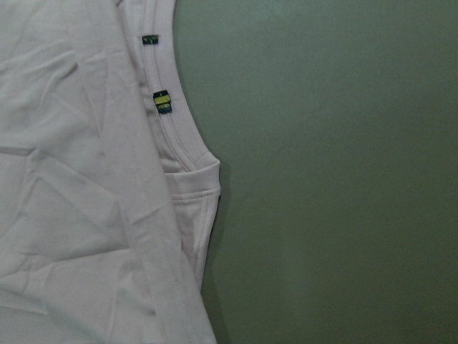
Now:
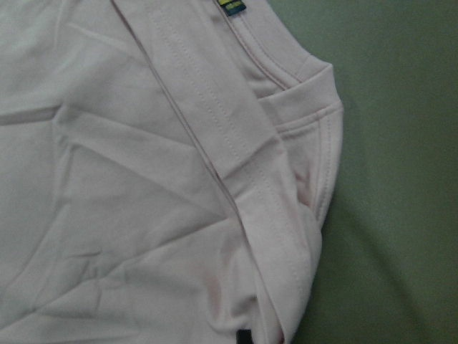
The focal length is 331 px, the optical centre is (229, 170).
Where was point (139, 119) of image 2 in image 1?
[85, 169]
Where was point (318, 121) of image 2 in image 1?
[201, 197]
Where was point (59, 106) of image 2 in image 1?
[33, 149]
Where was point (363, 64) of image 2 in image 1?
[241, 166]
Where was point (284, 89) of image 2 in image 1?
[186, 170]
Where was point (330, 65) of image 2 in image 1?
[219, 162]
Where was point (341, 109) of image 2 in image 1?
[218, 193]
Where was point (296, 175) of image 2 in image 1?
[181, 231]
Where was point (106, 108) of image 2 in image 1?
[64, 157]
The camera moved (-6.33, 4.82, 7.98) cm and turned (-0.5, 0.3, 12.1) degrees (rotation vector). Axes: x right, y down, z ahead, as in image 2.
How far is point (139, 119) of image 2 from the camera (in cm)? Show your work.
In image 1: (85, 169)
Lens distortion: small
With the camera's turn undone = (85, 169) rotated by (0.5, -0.3, -12.1) degrees = (86, 197)
Parallax in y = 197 - 119 = 78 px
Pixels from centre = 197 - 170 = 27 px
Depth = (focal length × move down - pixels from centre × move ahead) / parallax = (331 × 4.82 - 27 × 7.98) / 78 = (1595.42 - 215.46) / 78 = 1379.96 / 78 = 17.7 cm
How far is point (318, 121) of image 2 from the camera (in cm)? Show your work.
In image 1: (201, 197)
Lens distortion: small
With the camera's turn undone = (201, 197) rotated by (0.5, -0.3, -12.1) degrees = (205, 200)
Parallax in x = 205 - 318 = -113 px
Pixels from centre = 205 - 229 = -24 px
Depth = (focal length × move right - pixels from centre × move ahead) / parallax = (331 × (-6.33) - (-24) × 7.98) / (-113) = (-2095.23 - (-191.52)) / (-113) = -1903.71 / (-113) = 16.8 cm
